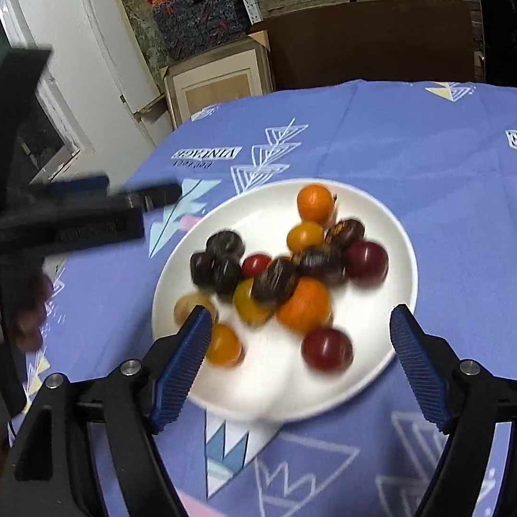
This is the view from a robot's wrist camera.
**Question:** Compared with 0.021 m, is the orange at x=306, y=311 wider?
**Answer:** yes

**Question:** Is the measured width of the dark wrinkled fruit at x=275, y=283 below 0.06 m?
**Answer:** yes

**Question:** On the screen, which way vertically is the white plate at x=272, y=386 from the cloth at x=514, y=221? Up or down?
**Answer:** down

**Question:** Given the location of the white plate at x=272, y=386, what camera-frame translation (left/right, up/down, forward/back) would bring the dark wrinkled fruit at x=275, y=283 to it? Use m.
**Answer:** left by 0.004 m, then down by 0.087 m, then back by 0.005 m

